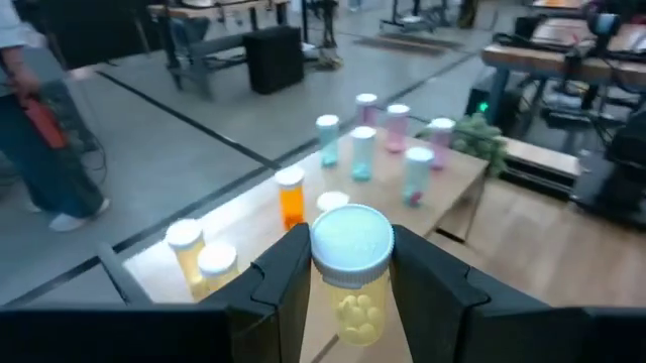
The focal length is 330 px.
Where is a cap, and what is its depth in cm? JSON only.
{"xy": [218, 255], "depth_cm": 22.3}
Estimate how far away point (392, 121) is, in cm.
43.4
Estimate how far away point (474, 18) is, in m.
5.046
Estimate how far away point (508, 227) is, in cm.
53.4
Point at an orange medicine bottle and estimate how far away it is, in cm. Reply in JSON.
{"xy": [288, 176], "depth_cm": 30.4}
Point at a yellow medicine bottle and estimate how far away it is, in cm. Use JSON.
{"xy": [353, 235], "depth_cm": 10.0}
